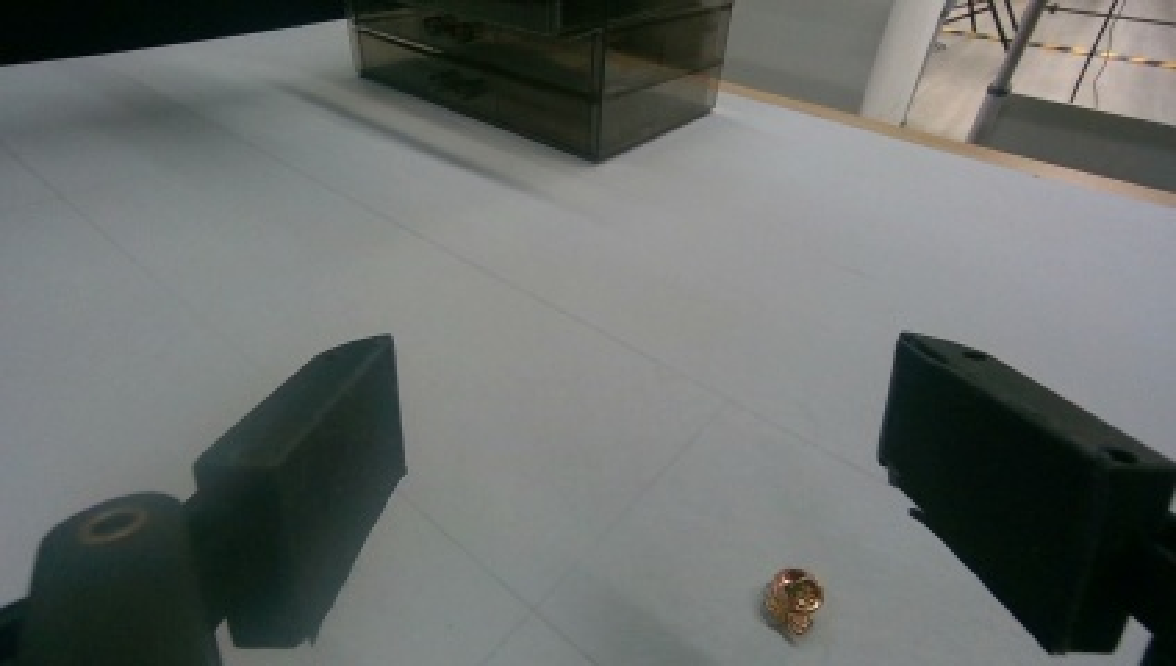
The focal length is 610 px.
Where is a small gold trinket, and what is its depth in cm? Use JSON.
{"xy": [791, 598], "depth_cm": 13.6}
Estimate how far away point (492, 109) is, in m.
0.37
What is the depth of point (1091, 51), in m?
2.88
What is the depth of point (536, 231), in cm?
28.0
